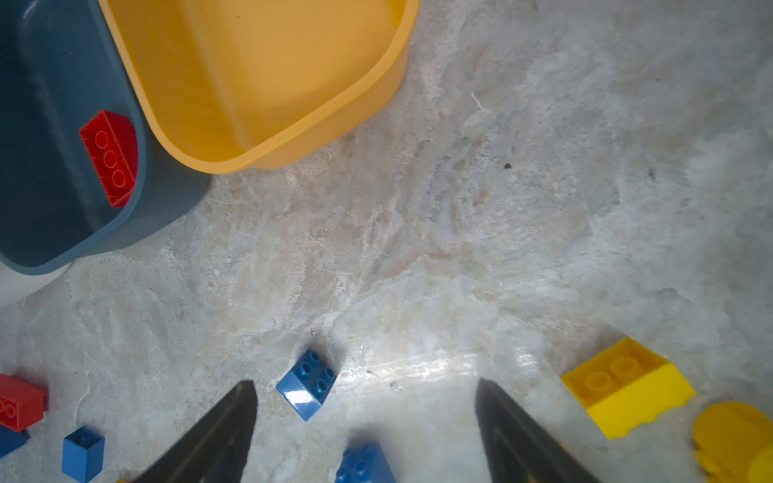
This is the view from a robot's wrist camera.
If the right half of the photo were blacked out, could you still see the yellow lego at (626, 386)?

no

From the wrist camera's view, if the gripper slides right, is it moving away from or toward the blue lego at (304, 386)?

away from

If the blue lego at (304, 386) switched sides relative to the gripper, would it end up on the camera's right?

yes

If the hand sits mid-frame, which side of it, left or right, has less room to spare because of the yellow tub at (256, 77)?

left

